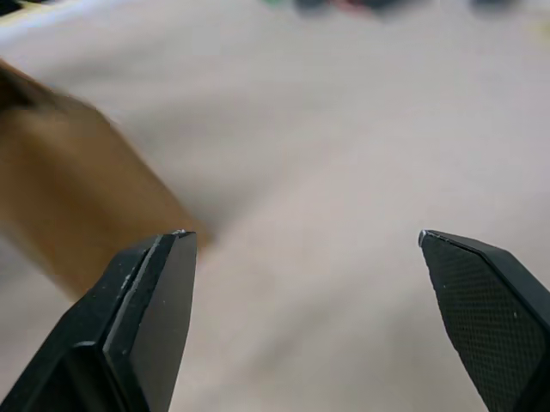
Looking at this photo, what's the depth of the point at x=141, y=303, in centimeters? Roughly is fine.

6cm.

Check if the point at x=514, y=313 is closer to camera than the point at x=424, y=249.

Yep.

I want to know how far the point at x=477, y=370 is from the camera. [centimeters] Roughly is fine.

8cm.

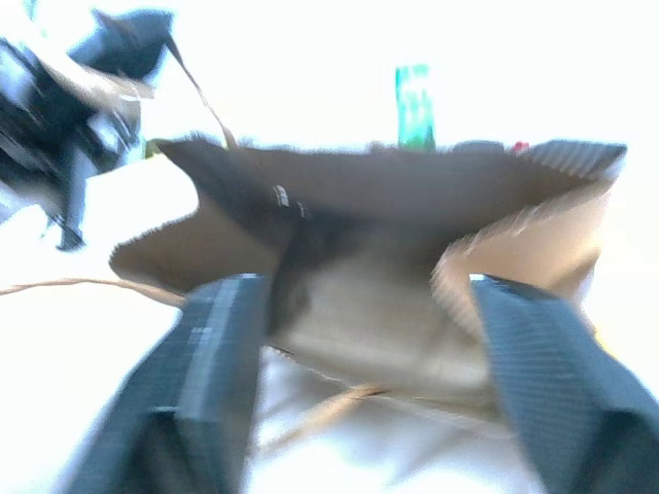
Looking at this photo, what's the depth of the point at x=339, y=306, in centimeters? Roughly is fine.

23cm.

Check if the point at x=512, y=423 is closer to camera than the point at x=313, y=209.

Yep.

I want to know how far the point at x=310, y=220 is from the camera. [centimeters] Roughly is fine.

23cm.

